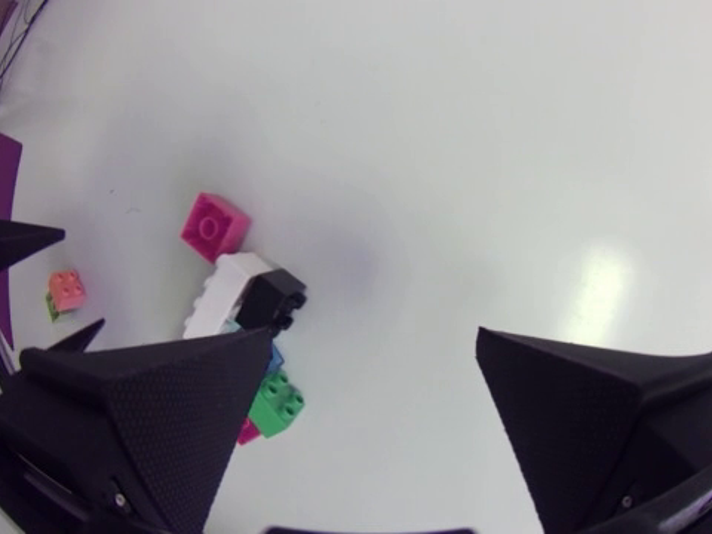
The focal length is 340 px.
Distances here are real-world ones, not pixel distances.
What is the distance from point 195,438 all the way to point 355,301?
13.3cm

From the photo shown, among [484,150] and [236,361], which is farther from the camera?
[484,150]

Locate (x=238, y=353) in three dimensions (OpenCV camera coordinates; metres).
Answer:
(-0.034, 0.025, 0.091)

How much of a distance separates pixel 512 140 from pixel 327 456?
0.232 meters

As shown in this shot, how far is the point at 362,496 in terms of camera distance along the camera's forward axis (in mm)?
206

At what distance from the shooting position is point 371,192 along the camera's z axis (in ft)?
0.604

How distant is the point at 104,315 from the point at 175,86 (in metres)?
0.207

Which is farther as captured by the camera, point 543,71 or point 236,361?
point 543,71

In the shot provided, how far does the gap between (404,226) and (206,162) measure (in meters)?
0.138

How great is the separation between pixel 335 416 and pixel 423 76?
215mm

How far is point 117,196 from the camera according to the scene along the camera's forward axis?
229mm

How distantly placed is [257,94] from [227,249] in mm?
103

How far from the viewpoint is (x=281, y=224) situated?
197 mm

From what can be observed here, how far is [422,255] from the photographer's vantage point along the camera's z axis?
0.182 metres

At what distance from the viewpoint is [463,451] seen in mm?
187

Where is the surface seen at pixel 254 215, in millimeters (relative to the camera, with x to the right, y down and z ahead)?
(-63, -31, 201)

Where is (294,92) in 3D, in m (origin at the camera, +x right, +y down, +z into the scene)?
(-0.040, -0.108, 0.188)

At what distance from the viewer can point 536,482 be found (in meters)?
0.068

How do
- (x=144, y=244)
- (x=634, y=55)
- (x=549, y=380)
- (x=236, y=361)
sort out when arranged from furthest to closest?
(x=144, y=244)
(x=634, y=55)
(x=236, y=361)
(x=549, y=380)

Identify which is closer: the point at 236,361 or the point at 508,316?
the point at 236,361

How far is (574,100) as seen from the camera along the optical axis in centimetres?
15.2

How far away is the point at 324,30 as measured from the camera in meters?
0.180

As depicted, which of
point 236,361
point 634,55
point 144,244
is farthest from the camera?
point 144,244
